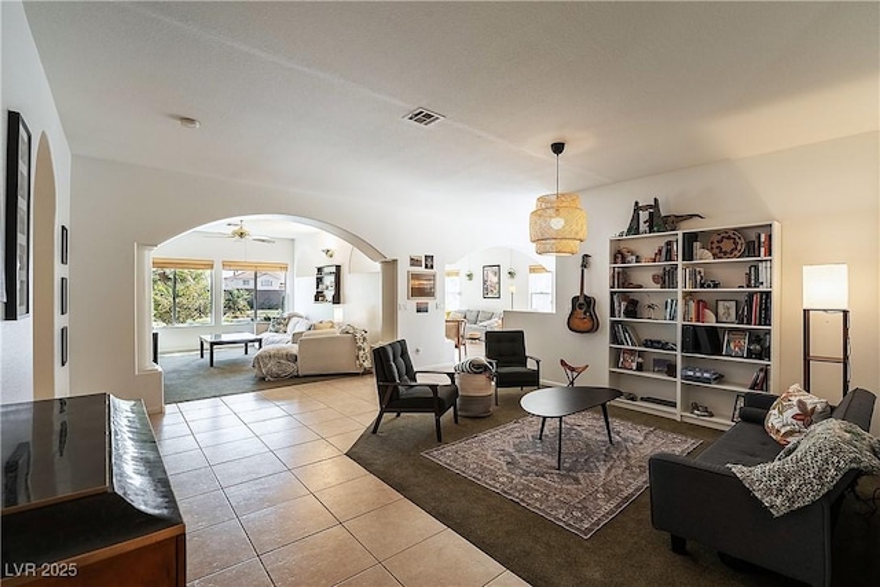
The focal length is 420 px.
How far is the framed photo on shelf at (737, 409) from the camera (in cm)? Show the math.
Opposite edges: (740, 393), (735, 422)
True span ≈ 28.5 cm
Span in pixels = √((740 - 735)² + (422 - 393)²) = 29 px
Depth = focal length × true span / span in pixels = 420 × 28.5 / 29 = 412.8 cm
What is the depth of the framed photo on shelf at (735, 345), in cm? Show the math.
Opposite edges: (735, 330), (735, 357)
True span ≈ 25.8 cm
Span in pixels = 357 - 330 = 27 px
Depth = focal length × true span / span in pixels = 420 × 25.8 / 27 = 401.3 cm
